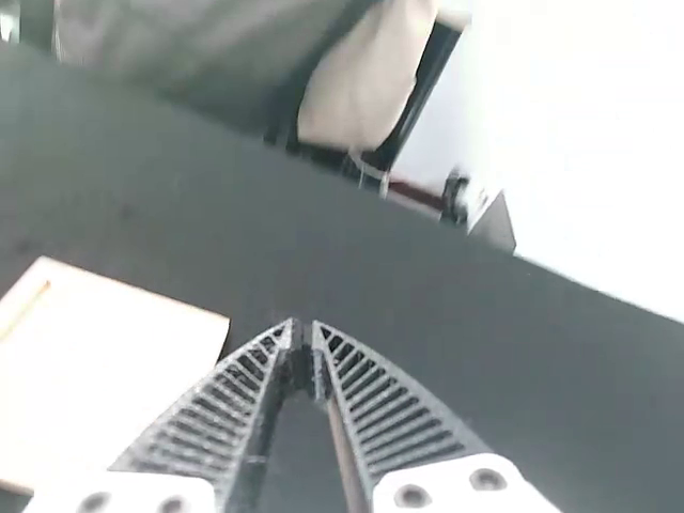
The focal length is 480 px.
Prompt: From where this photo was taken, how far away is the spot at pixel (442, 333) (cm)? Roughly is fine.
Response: 37

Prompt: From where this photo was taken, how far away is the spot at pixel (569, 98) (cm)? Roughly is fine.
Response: 100

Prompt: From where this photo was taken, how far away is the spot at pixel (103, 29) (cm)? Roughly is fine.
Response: 49

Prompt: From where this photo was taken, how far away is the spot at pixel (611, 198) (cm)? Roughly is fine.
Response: 108

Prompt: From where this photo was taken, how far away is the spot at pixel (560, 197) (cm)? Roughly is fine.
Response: 112

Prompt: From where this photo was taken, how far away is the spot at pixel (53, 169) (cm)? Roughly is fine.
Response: 36

